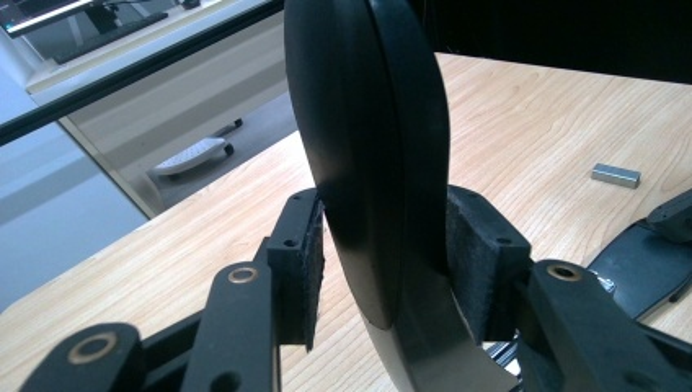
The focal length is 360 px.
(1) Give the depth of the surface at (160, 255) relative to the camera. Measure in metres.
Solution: 0.456
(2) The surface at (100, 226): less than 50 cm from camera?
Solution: no
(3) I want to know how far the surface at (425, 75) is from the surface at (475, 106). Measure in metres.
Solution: 0.466
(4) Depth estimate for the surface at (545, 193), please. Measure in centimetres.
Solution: 34.1
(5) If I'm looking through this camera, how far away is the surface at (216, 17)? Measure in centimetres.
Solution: 111.6
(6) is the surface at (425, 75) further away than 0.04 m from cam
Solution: yes
